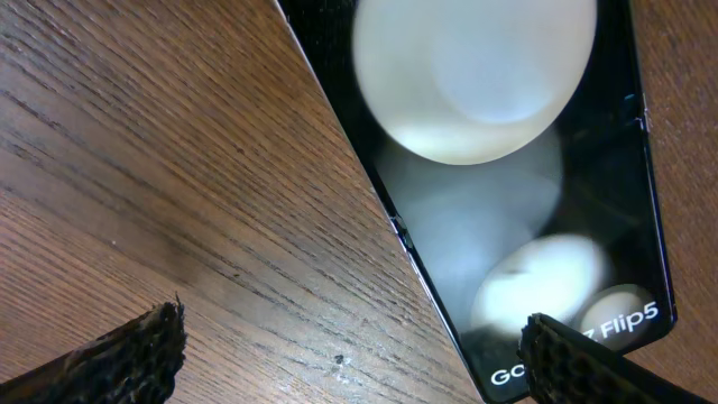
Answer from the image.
**Question:** How far above or below the gripper's pointing line is the phone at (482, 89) in the wrist camera image?
**Answer:** 5.8 cm up

**Question:** If the hand keeps moving straight where it points, how far until the fingertips are level with the phone?
**Answer:** 2.1 cm

**Question:** Please report the left/right offset of the phone from the gripper.
**Answer:** 3.1 cm right

